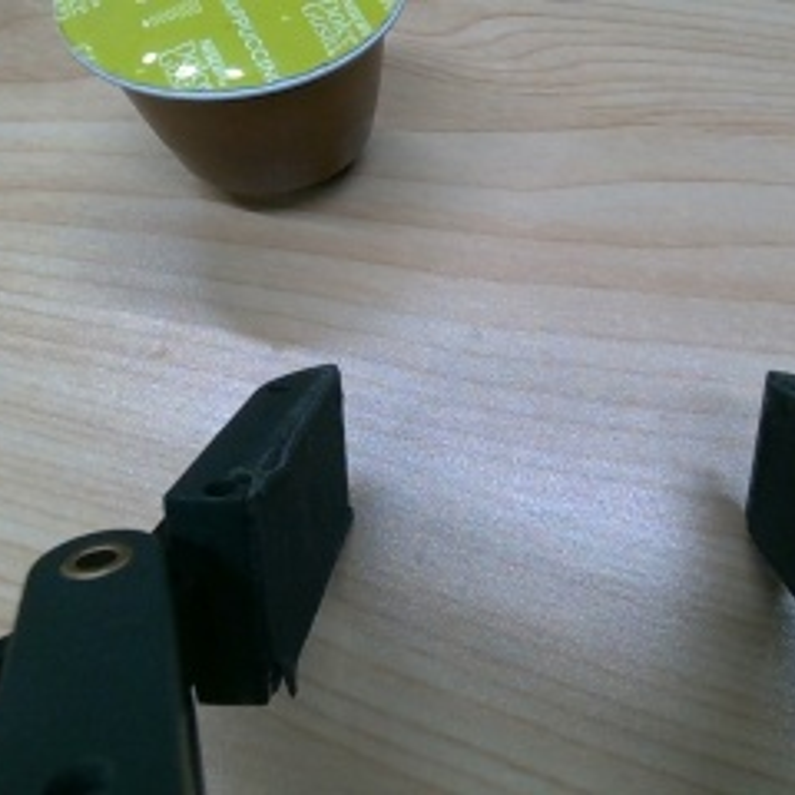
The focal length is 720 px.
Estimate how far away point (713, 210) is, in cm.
13.8
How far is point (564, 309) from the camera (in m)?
0.126
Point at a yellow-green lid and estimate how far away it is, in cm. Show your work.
Position in the image: (173, 48)
Opposite edges: (74, 49), (366, 49)
Size in pixels = 366 − 74 = 292 px
Real size ≈ 4.1 cm
Distance from the camera = focal length × real size ÷ size in pixels = 720 × 4.1 ÷ 292 = 10.1 cm
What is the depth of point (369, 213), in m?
0.136
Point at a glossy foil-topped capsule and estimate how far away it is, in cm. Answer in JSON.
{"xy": [246, 74], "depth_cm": 10.0}
